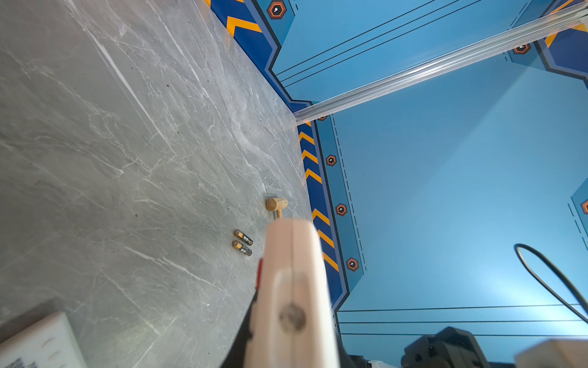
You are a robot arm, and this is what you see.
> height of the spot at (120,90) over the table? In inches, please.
Approximately 0.0 in
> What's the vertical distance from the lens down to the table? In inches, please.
Approximately 8.4 in
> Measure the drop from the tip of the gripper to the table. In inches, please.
Approximately 6.6 in
